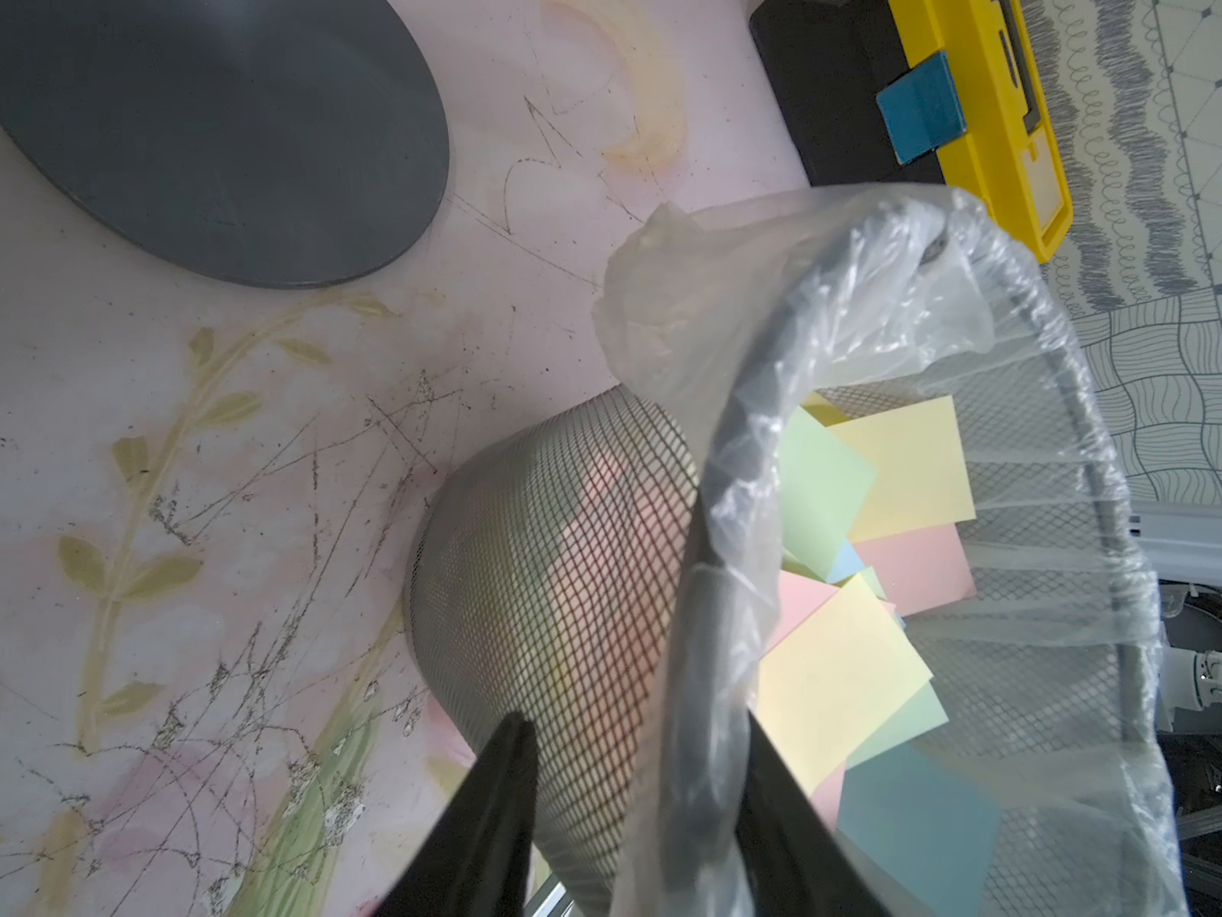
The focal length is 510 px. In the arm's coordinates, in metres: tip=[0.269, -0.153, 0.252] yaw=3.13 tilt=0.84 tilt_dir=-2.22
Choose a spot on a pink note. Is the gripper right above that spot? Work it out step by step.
Pink note: pixel (918, 562)
Spot straight below the gripper: (480, 656)
Gap right in the picture ≈ 0.181 m
Gap up in the picture ≈ 0.025 m
Picture right, in the arm's axes = (cos(yaw), sin(yaw)) = (cos(3.13), sin(3.13)) = (-1.000, 0.012)
Picture up, in the arm's axes = (-sin(yaw), cos(yaw)) = (-0.012, -1.000)
Move = gap right × picture right + gap up × picture up = 0.181 × (-1.000, 0.012) + 0.025 × (-0.012, -1.000) = (-0.181, -0.023) m
Target = tip + move = (0.269, -0.153) + (-0.181, -0.023) = (0.088, -0.176) m
Length of the move = √((-0.181)² + (-0.023)²) = 0.182 m
Lined up (within 0.02 m)? 0.182 ≥ 0.02, so no
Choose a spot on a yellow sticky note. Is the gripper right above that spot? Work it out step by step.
Yellow sticky note: pixel (907, 441)
Spot straight below the gripper: (480, 656)
Gap right in the picture ≈ 0.156 m
Gap up in the picture ≈ 0.073 m
Picture right, in the arm's axes = (cos(yaw), sin(yaw)) = (cos(3.13), sin(3.13)) = (-1.000, 0.012)
Picture up, in the arm's axes = (-sin(yaw), cos(yaw)) = (-0.012, -1.000)
Move = gap right × picture right + gap up × picture up = 0.156 × (-1.000, 0.012) + 0.073 × (-0.012, -1.000) = (-0.157, -0.071) m
Target = tip + move = (0.269, -0.153) + (-0.157, -0.071) = (0.112, -0.224) m
Length of the move = √((-0.157)² + (-0.071)²) = 0.172 m
Lined up (within 0.02 m)? 0.172 ≥ 0.02, so no
